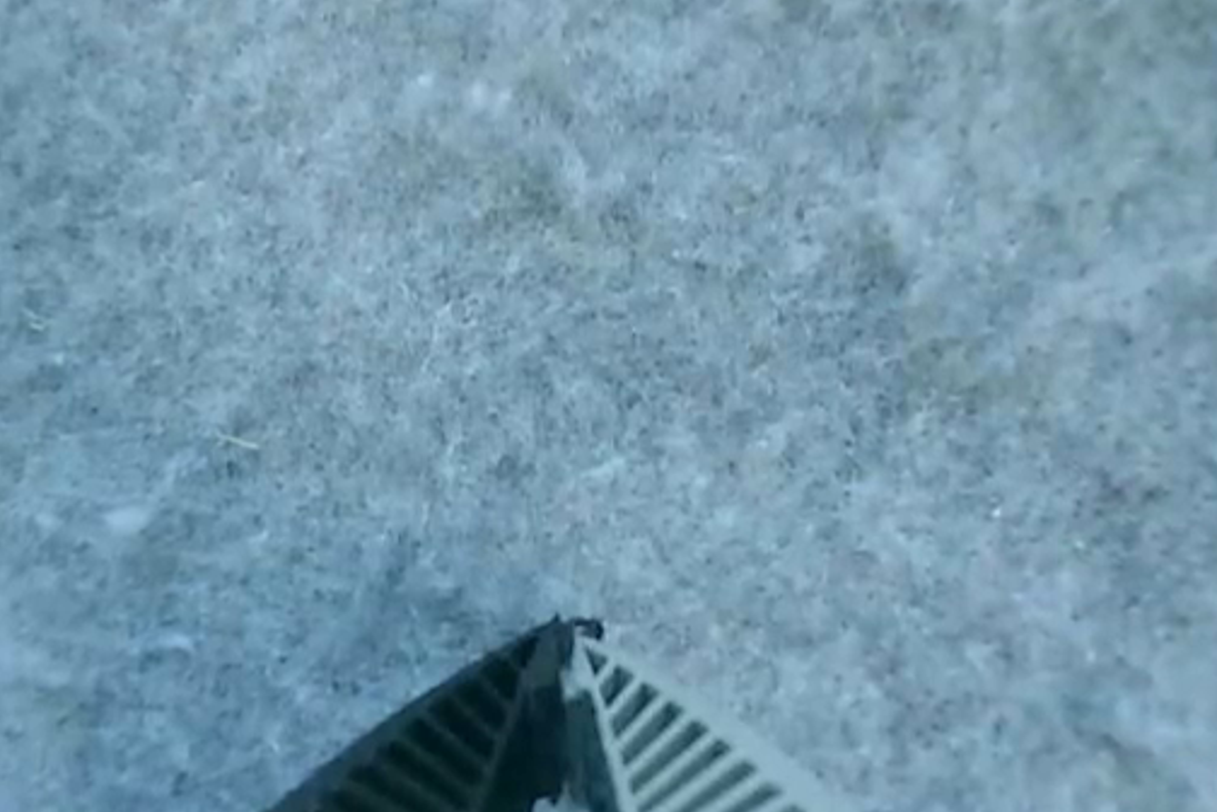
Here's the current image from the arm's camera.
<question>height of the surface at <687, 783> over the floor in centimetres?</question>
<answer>It's 3.6 cm up.</answer>
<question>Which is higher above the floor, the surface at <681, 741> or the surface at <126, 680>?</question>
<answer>The surface at <681, 741> is higher.</answer>
